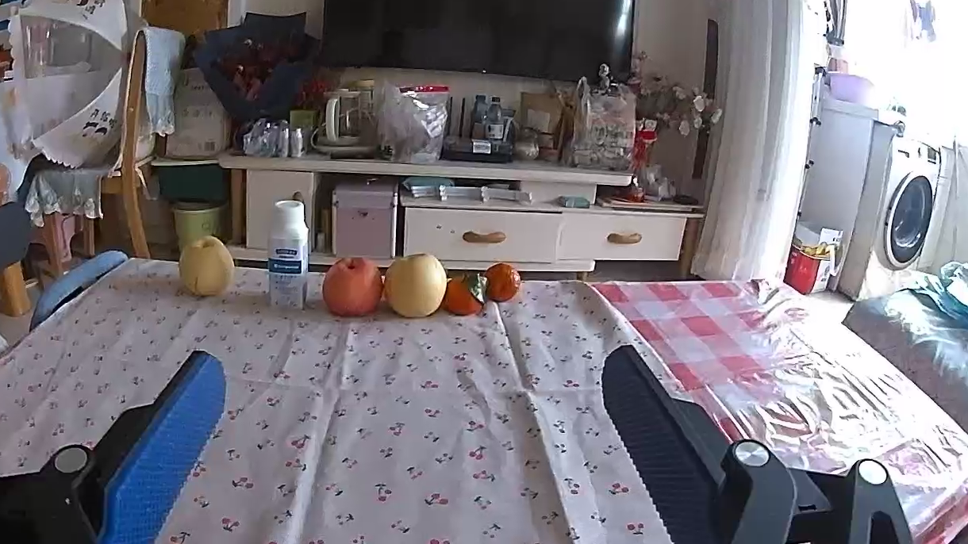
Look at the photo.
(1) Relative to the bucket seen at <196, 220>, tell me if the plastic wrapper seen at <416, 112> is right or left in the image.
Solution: Right
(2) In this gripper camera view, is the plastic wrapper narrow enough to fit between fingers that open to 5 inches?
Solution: No
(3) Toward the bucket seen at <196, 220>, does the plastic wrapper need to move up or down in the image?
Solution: Down
